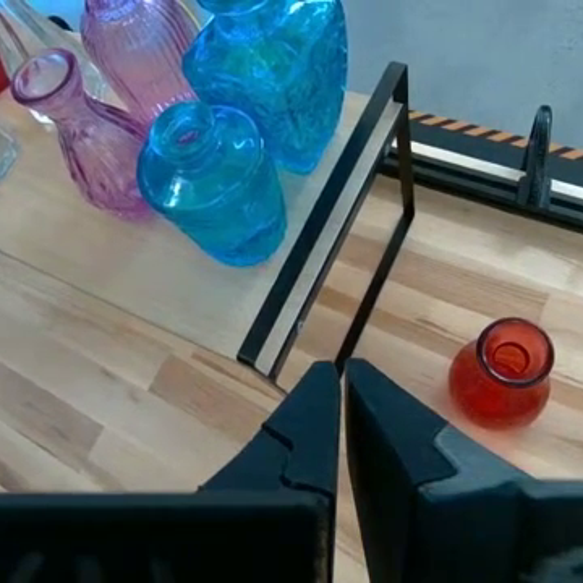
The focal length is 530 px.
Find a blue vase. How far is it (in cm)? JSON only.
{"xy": [266, 57], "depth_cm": 25.2}
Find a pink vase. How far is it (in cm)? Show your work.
Location: (101, 131)
Edges: (37, 53), (151, 214)
Size in pixels = sqrt((151 - 37)**2 + (214 - 53)**2) = 197 px
Physical size ~ 10.9 cm
Distance from the camera = focal length * physical size / size in pixels = 530 * 10.9 / 197 = 29.3 cm
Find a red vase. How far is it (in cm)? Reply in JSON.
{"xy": [502, 363], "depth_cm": 32.5}
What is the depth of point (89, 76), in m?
0.318
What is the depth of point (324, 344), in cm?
44.6
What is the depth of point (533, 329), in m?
0.313
